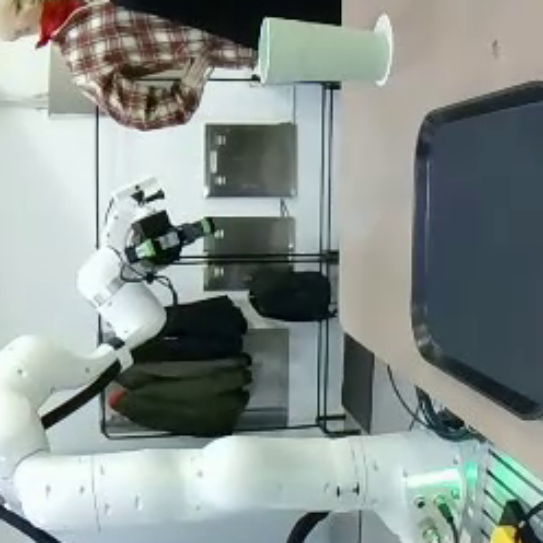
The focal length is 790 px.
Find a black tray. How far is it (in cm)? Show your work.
Location: (500, 154)
Opposite edges: (489, 398), (500, 92)
Size in pixels = √((500 − 489)² + (398 − 92)²) = 306 px
Actual size ≈ 26.7 cm
Distance from the camera = focal length × actual size ÷ size in pixels = 790 × 26.7 ÷ 306 = 68.9 cm
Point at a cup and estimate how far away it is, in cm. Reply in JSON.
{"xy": [298, 51], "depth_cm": 92.5}
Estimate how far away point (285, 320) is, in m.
4.482
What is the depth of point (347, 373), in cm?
479.6
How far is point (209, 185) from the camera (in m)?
4.342
